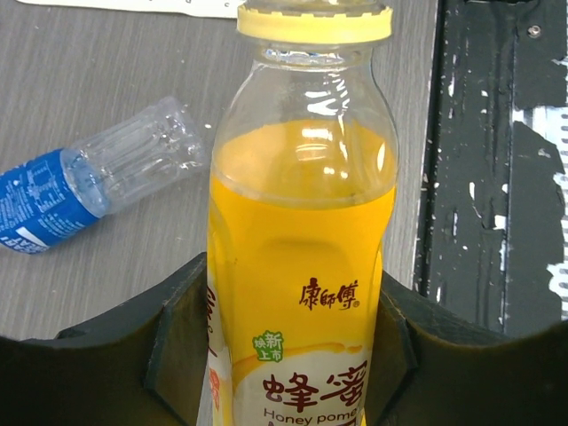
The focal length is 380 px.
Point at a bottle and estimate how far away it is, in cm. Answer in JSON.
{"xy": [304, 155], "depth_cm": 7.4}
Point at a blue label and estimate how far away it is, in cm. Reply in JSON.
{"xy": [35, 215], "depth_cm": 27.5}
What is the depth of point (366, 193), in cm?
7.6
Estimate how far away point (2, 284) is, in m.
0.324
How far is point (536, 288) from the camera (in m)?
0.299
